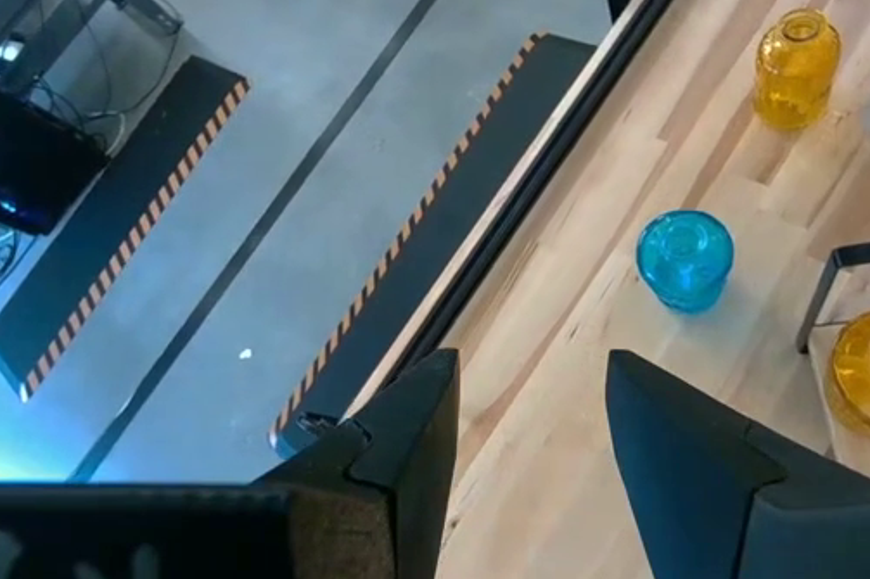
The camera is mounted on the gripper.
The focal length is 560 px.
- check: width of the small amber vase @ 799,47 < 140mm?
A: Yes
B: No
- A
- How long is the small amber vase @ 799,47 at its longest point?
A: 387mm
B: 199mm
C: 102mm
D: 753mm
- C
